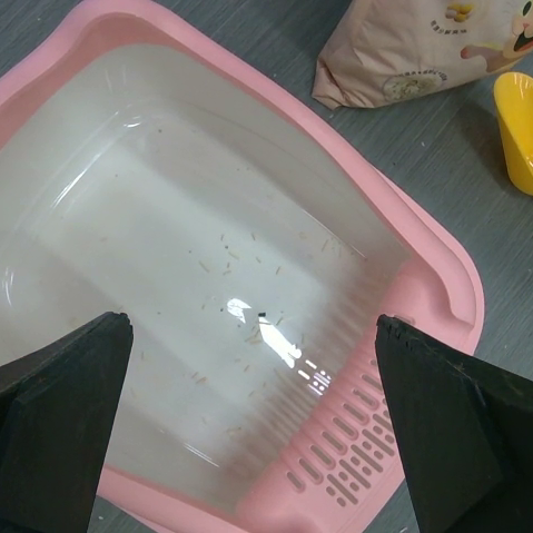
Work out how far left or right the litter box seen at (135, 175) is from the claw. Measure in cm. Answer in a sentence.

In the left-right direction, the litter box is displaced from the claw by 10.5 centimetres left.

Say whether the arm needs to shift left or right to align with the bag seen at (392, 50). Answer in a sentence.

With the gripper as reference, the bag sits to the right.

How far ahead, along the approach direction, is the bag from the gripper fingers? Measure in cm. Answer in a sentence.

Only counting the approach direction, the bag is forward of the fingertip plane by 25.2 centimetres.

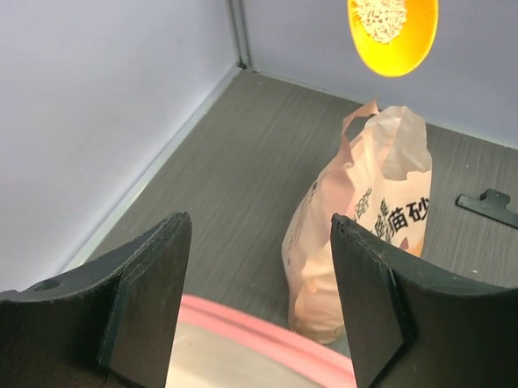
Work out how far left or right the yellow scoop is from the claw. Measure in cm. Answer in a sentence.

In the left-right direction, the yellow scoop is displaced from the claw by 8.8 centimetres right.

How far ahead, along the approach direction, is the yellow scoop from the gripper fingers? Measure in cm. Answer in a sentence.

Only counting the approach direction, the yellow scoop is forward of the fingertip plane by 12.6 centimetres.

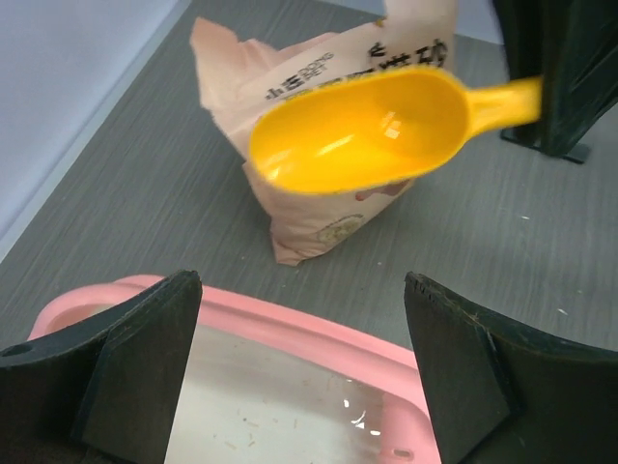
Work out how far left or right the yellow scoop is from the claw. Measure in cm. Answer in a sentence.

In the left-right direction, the yellow scoop is displaced from the claw by 4.9 centimetres right.

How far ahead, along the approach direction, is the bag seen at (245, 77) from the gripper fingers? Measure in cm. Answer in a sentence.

Only counting the approach direction, the bag is forward of the fingertip plane by 23.3 centimetres.

